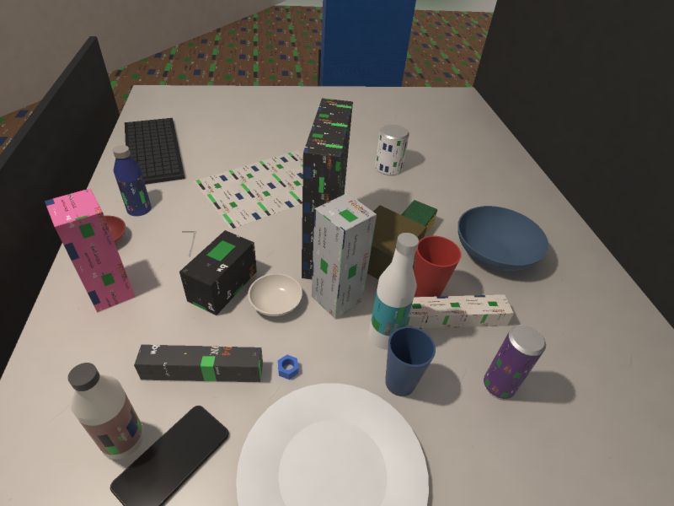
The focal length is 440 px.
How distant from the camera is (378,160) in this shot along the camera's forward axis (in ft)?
3.757

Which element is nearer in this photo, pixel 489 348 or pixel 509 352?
pixel 509 352

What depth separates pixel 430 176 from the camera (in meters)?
1.167

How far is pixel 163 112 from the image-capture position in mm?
1322

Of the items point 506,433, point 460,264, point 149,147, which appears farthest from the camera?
point 149,147

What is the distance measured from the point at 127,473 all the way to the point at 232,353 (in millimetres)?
206

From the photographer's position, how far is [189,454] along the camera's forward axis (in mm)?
612

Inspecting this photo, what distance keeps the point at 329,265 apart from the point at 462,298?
0.865ft

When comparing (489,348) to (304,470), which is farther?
(489,348)

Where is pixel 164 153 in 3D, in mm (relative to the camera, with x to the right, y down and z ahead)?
(-442, -254, 1132)

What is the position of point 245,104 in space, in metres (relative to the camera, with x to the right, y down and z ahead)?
(-0.289, -0.470, 1.396)

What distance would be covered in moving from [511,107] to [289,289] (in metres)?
0.971

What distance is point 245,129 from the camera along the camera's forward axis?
128.2 cm

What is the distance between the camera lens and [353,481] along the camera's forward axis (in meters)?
0.605

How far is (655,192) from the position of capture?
2.855 ft

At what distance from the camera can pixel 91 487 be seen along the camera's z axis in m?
0.582

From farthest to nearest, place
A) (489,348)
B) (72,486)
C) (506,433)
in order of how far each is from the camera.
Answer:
(489,348) → (506,433) → (72,486)

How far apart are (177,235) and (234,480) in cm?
52.5

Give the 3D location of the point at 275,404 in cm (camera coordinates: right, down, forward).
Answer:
(-9.2, 22.8, 66.6)

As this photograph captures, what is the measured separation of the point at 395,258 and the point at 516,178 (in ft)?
2.308

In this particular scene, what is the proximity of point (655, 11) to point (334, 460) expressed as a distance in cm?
100.3

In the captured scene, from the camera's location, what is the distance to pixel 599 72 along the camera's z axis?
1000 mm
